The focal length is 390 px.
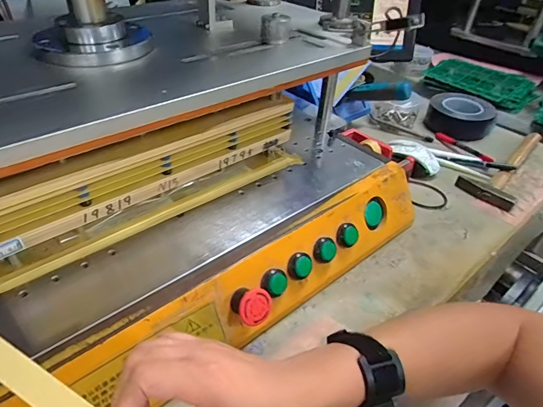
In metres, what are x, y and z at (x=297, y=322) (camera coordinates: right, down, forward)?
(0.030, 0.143, 0.466)

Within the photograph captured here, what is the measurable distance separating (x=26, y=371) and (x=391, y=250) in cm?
46.9

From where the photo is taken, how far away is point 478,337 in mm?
329

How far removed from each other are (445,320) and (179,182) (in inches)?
12.20

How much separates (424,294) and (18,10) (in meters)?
0.93

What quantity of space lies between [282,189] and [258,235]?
104 mm

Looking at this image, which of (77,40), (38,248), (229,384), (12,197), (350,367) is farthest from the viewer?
(77,40)

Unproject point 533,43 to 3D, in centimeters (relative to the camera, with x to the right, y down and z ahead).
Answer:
(72.5, -44.5, 110.9)

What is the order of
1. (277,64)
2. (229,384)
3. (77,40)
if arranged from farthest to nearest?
(277,64), (77,40), (229,384)

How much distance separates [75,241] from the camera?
412mm

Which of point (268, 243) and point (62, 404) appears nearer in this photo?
point (62, 404)

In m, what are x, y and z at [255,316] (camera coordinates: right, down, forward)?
(-0.017, 0.115, 0.395)

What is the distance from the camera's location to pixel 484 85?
98.8 cm

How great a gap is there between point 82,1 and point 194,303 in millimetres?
355

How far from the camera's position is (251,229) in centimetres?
46.1

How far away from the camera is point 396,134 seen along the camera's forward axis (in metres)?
0.84

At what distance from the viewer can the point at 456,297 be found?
512 mm

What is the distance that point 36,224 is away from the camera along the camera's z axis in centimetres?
36.2

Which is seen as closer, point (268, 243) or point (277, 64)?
point (268, 243)

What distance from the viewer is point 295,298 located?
1.534 ft

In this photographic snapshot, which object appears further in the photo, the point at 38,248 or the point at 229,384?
the point at 38,248

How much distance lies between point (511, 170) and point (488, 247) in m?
0.22

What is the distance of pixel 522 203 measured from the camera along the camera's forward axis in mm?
655
